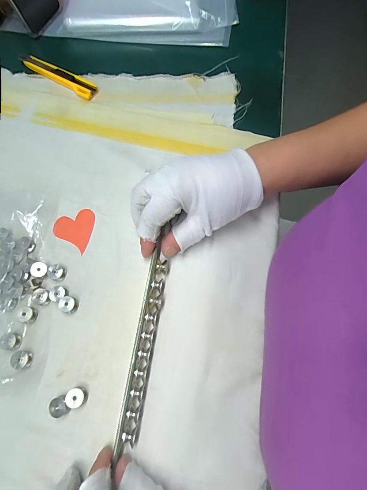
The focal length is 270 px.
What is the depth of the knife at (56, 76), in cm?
35.7
